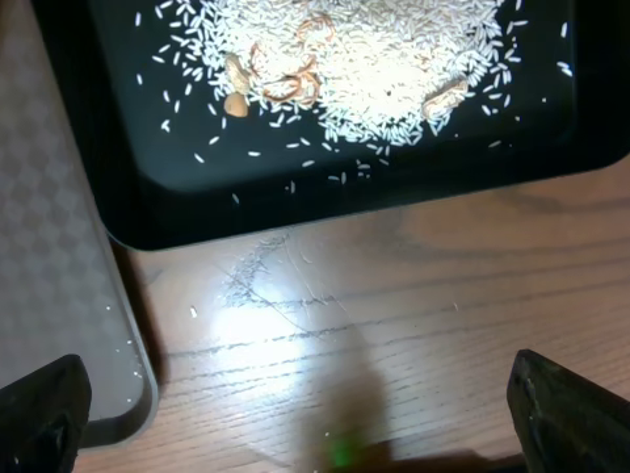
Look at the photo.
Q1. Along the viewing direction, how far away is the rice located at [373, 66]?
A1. 9.0 in.

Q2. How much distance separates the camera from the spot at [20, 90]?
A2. 9.2 in.

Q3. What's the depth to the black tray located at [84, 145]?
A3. 8.5 in.

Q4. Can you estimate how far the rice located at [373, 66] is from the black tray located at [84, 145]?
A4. 6.3 in.

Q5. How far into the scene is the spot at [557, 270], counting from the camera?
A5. 10.6 in.

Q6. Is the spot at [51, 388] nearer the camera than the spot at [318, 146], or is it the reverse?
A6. The spot at [51, 388].

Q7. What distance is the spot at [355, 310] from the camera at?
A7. 10.9 in.

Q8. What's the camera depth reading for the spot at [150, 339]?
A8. 11.1 in.

